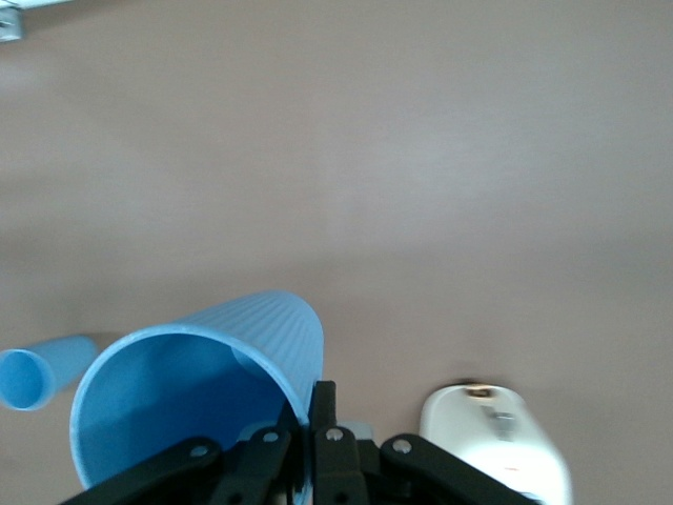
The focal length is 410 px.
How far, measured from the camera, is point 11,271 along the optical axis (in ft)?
2.070

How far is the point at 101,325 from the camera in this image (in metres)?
0.628

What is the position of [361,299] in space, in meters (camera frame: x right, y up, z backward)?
(0.031, -0.065, -0.584)

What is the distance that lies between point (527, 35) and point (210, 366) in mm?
556

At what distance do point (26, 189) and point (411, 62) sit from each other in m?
0.597

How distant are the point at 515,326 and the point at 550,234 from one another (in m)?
0.136

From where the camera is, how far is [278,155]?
570 millimetres

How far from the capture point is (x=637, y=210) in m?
0.534

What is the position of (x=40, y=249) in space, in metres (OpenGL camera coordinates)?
(-0.461, 0.007, -0.622)

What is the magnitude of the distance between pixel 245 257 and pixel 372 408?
0.292 metres

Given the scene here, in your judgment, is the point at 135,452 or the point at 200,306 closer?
the point at 135,452

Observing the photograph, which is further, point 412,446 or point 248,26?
point 248,26

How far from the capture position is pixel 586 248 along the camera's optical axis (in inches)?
21.49

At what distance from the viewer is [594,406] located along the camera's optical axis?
22.44 inches

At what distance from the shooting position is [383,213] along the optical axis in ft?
1.857

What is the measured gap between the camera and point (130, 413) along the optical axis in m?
0.156

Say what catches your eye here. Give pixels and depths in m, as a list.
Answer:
- held cup (210, 380): 0.206 m
- standing cup (37, 374): 0.559 m

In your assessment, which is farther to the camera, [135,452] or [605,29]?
[605,29]
